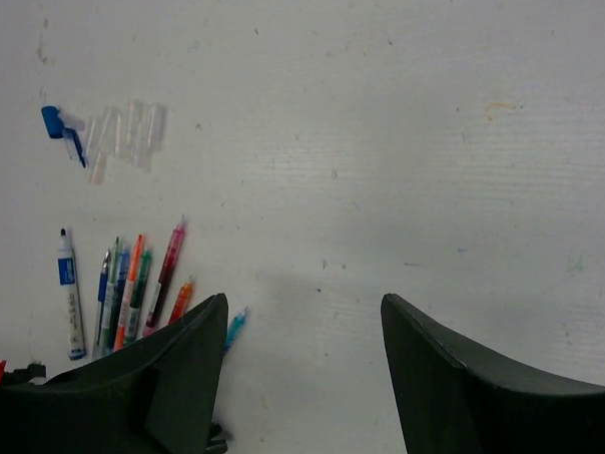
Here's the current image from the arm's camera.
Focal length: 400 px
Operator: Let me check the distance from the spot at pixel column 544, row 303 to the spot at pixel column 227, row 17. I need it in centimetres. Answer in a sentence.
Robot: I'd say 30.5 cm.
Operator: distance camera the spot at pixel column 537, row 166
I need it in centimetres. Tell me briefly.
Robot: Roughly 22.5 cm.
Operator: Say the depth of the spot at pixel column 88, row 112. I need it in centimetres. Tell me briefly.
Robot: Depth: 39.6 cm.
Operator: What's the depth of the spot at pixel column 289, row 308 in this frame in centimetres? Tell me briefly.
Robot: Looks like 30.3 cm.
Operator: Which of the spot at pixel column 544, row 303 and the spot at pixel column 118, row 12 is the camera farther from? Tell me briefly.
Robot: Probably the spot at pixel column 118, row 12.
Operator: Compare the spot at pixel column 567, row 76 with the spot at pixel column 227, row 17: which one is closer to the camera? Tell me briefly.
Robot: Looks like the spot at pixel column 567, row 76.
